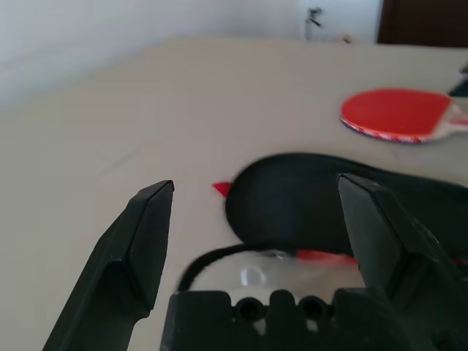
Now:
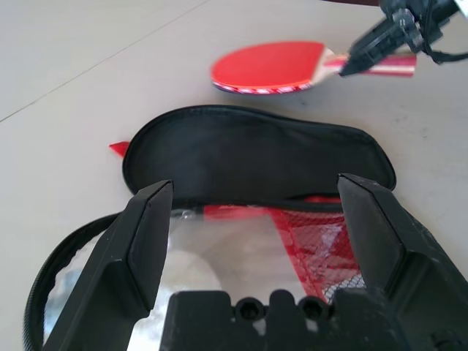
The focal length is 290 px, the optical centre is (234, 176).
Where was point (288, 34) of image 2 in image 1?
[377, 82]
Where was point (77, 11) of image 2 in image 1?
[184, 66]
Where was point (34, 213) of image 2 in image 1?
hidden
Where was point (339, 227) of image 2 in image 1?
hidden
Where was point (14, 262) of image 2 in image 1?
hidden
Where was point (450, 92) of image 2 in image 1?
out of view
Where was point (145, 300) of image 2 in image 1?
on the gripper
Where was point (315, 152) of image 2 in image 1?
[408, 204]
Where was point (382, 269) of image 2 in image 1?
on the gripper
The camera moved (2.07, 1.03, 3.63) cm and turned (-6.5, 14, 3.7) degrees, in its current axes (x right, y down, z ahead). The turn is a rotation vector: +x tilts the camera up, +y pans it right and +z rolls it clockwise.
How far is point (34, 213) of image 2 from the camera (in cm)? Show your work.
Same point in image 1: hidden, so can't triangulate
Depth by eye ≈ 27.7 cm
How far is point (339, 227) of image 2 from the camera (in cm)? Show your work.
Same point in image 1: hidden, so can't triangulate
Depth by eye ≈ 25.5 cm
